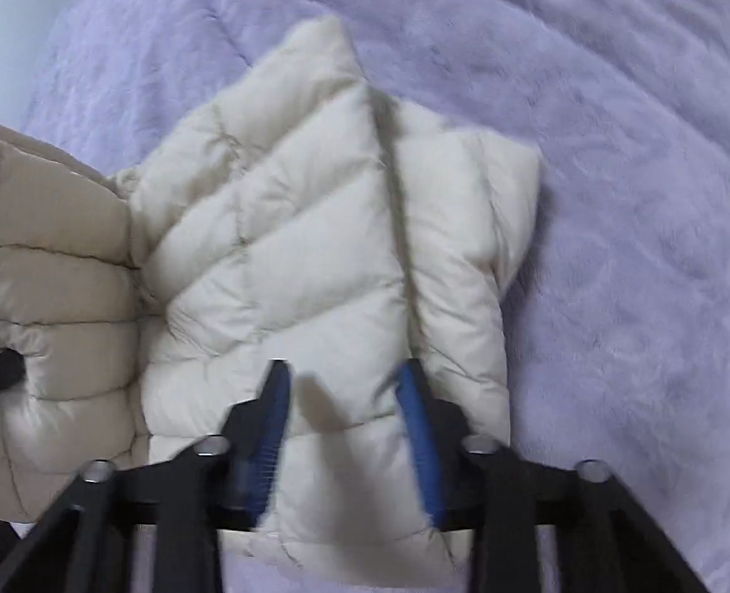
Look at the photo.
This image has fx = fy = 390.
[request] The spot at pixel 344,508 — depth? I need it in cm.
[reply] 11.6
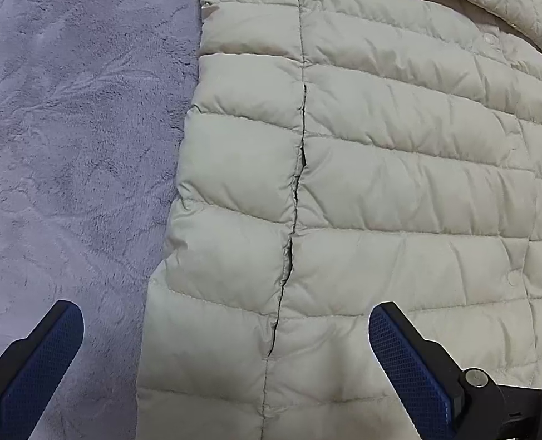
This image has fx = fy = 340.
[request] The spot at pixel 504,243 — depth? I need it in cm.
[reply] 17.9
